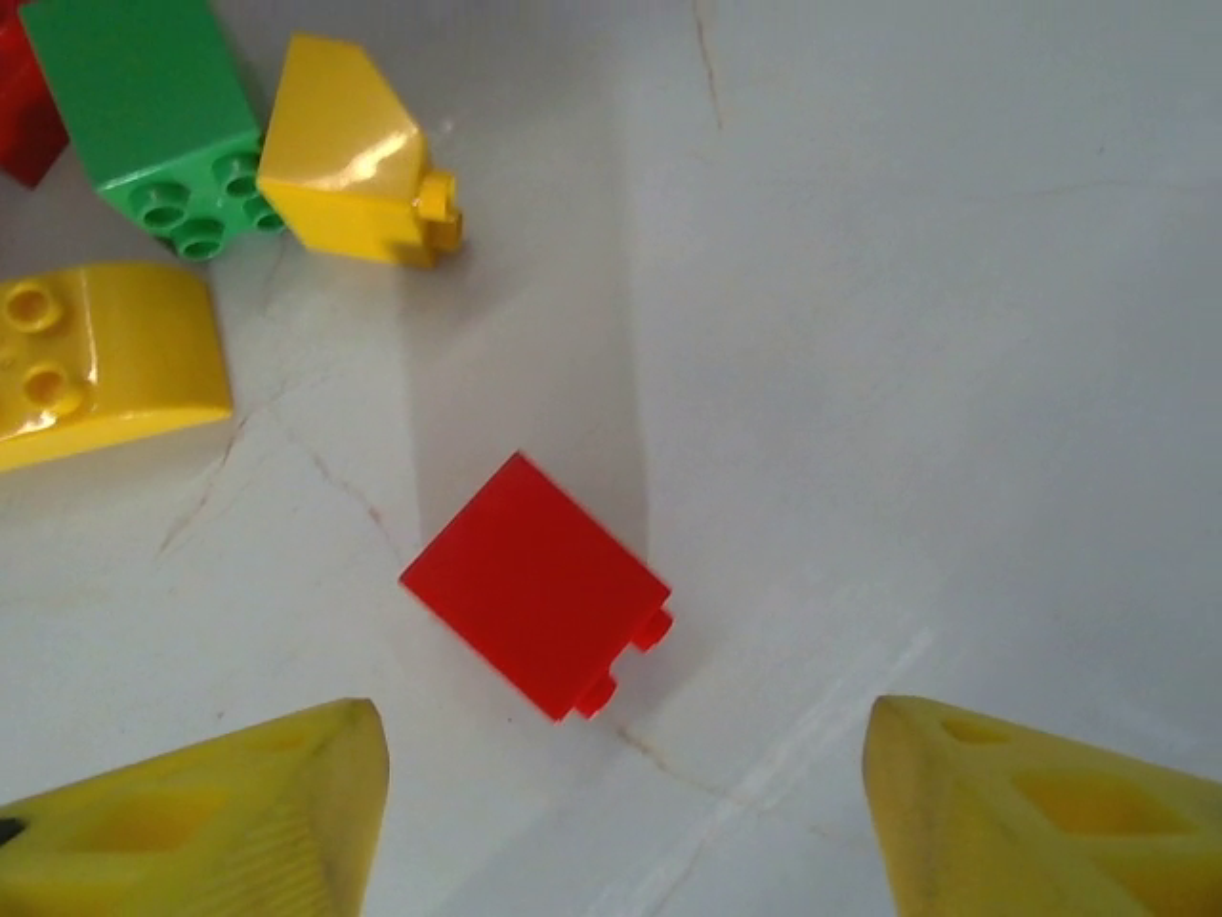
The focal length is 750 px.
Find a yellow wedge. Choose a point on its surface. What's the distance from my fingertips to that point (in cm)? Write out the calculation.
Where the fingertips would meet: at (624, 736), depth ~ 9.4 cm
Yellow wedge: at (354, 153), depth ~ 14.0 cm
Forward = object depth - fingertip depth = 14.0 - 9.4 = 4.6 cm
Right of the fingertips ~ -5.0 cm
Down from the fingertips ~ -9.2 cm
Straight-line distance = sqrt(forward**2 + right**2 + down**2) = sqrt(4.6**2 + (-5.0)**2 + (-9.2)**2) = 11.4 cm
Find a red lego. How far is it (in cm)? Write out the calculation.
Location: (535, 608)
Edge pixels: (458, 514), (617, 660)
Span in pixels = sqrt((617 - 458)**2 + (660 - 514)**2) = 216 px
Physical span ~ 3.9 cm
Depth = focal length * physical span / span in pixels = 750 * 3.9 / 216 = 13.5 cm
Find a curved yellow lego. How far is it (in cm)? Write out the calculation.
Location: (96, 363)
Edge pixels: (82, 267), (119, 443)
Span in pixels = sqrt((119 - 82)**2 + (443 - 267)**2) = 180 px
Physical span ~ 3.5 cm
Depth = focal length * physical span / span in pixels = 750 * 3.5 / 180 = 14.6 cm
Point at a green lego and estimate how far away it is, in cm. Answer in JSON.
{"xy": [163, 115], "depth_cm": 13.7}
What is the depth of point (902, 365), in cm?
17.8
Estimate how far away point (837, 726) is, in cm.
16.7
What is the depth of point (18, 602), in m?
0.155
